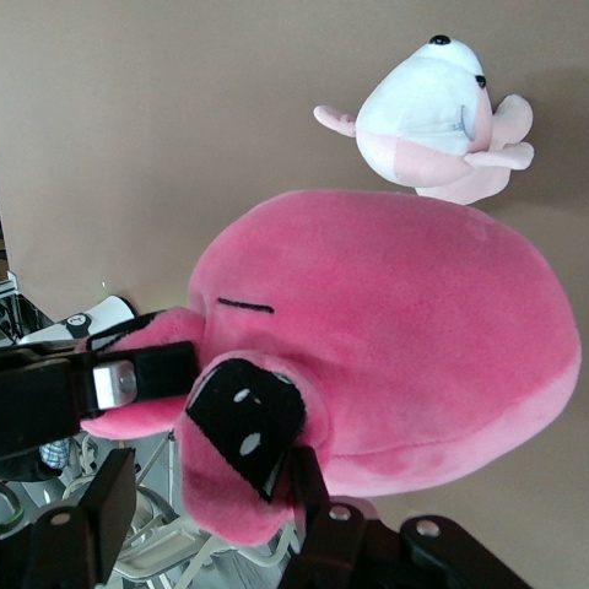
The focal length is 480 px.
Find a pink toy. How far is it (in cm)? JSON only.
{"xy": [388, 331], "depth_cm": 16.2}
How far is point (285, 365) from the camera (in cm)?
16.1
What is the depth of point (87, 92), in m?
0.923
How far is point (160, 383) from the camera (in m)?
0.183
